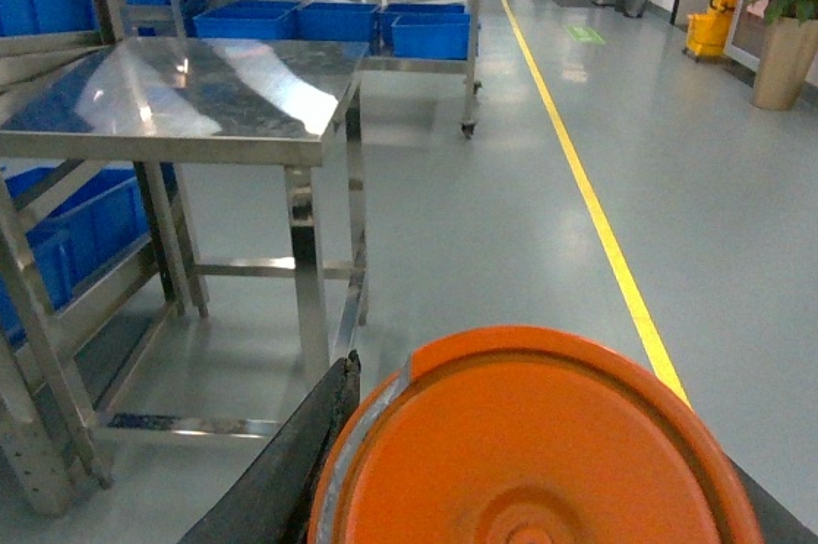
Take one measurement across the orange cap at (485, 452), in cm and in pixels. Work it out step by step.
Actual span ≈ 4.4 cm
Edge pixels: (329, 452), (723, 452)
Apparent span = 723 − 329 = 394 px
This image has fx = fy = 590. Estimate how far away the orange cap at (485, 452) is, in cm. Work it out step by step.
Distance = focal length × actual span ÷ apparent span = 590 × 4.4 ÷ 394 = 6.6 cm
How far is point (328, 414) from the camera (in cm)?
7.1
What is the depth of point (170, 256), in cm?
157.4
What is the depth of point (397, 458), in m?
0.067
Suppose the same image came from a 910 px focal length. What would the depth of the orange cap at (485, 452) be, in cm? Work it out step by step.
Distance = focal length × actual span ÷ apparent span = 910 × 4.4 ÷ 394 = 10.2 cm
